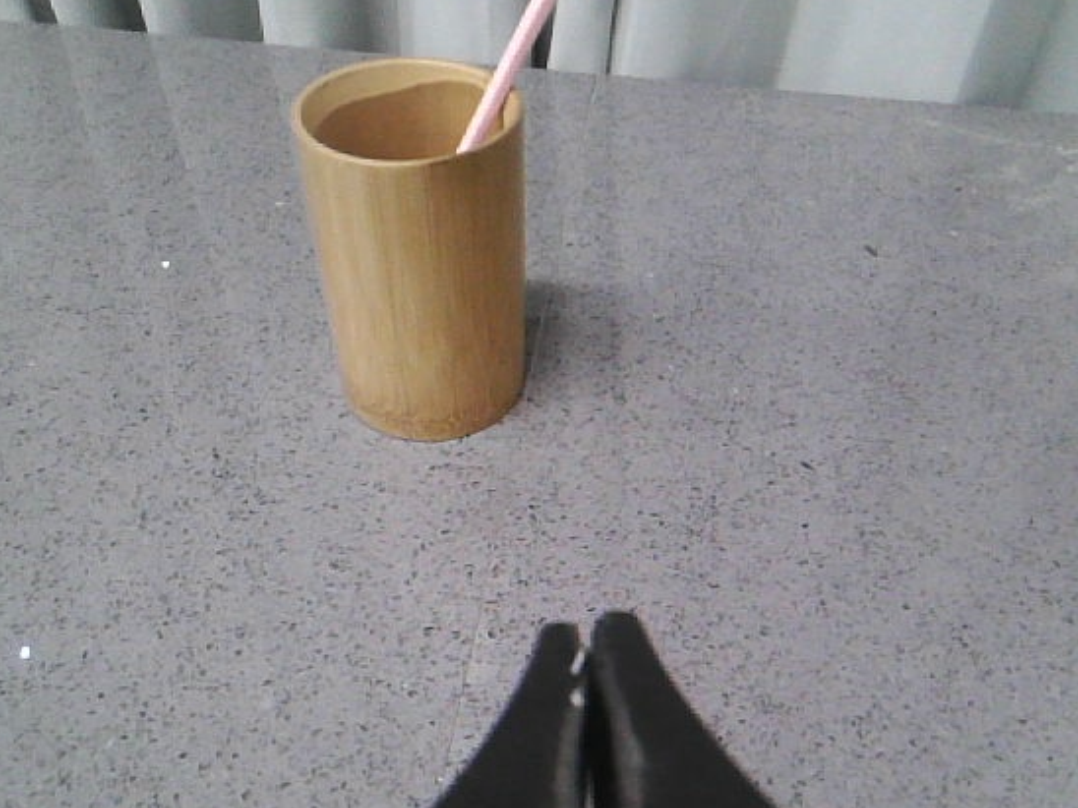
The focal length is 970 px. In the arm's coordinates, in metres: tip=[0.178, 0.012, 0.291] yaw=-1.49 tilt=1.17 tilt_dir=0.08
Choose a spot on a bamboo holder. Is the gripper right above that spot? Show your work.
Bamboo holder: at (418, 223)
Going straight down, the gripper lands: below the image
Offset right in the image ≈ -0.060 m
Offset up in the image ≈ 0.224 m
Image right, in the arm's axes = (cos(yaw), sin(yaw)) = (cos(-1.49), sin(-1.49)) = (0.081, -0.997)
Image up, in the arm's axes = (-sin(yaw), cos(yaw)) = (0.997, 0.081)
Move = offset right · image right + offset up · image up = -0.060 · (0.081, -0.997) + 0.224 · (0.997, 0.081) = (0.218, 0.078) m
Goal = tip + move = (0.178, 0.012) + (0.218, 0.078) = (0.396, 0.090) m
Distance to move = √(0.218² + 0.078²) = 0.232 m
Lined up (within 0.02 m)? 0.232 ≥ 0.02, so no
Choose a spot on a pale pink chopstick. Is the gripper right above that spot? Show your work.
Pale pink chopstick: at (518, 48)
Going straight down, the gripper lands: below the image
Offset right in the image ≈ -0.026 m
Offset up in the image ≈ 0.281 m
Image right, in the arm's axes = (cos(yaw), sin(yaw)) = (cos(-1.49), sin(-1.49)) = (0.081, -0.997)
Image up, in the arm's axes = (-sin(yaw), cos(yaw)) = (0.997, 0.081)
Move = offset right · image right + offset up · image up = -0.026 · (0.081, -0.997) + 0.281 · (0.997, 0.081) = (0.278, 0.049) m
Goal = tip + move = (0.178, 0.012) + (0.278, 0.049) = (0.456, 0.061) m
Distance to move = √(0.278² + 0.049²) = 0.282 m
Lined up (within 0.02 m)? 0.282 ≥ 0.02, so no
